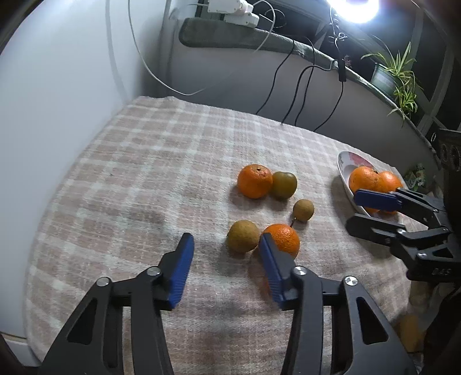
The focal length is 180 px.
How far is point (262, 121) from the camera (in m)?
0.33
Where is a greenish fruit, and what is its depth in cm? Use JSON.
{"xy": [284, 185], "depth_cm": 19.4}
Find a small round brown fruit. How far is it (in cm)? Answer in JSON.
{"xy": [303, 210], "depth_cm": 17.8}
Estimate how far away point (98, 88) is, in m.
0.18
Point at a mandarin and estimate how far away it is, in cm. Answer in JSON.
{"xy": [255, 181], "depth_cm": 18.3}
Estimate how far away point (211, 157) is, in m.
0.23
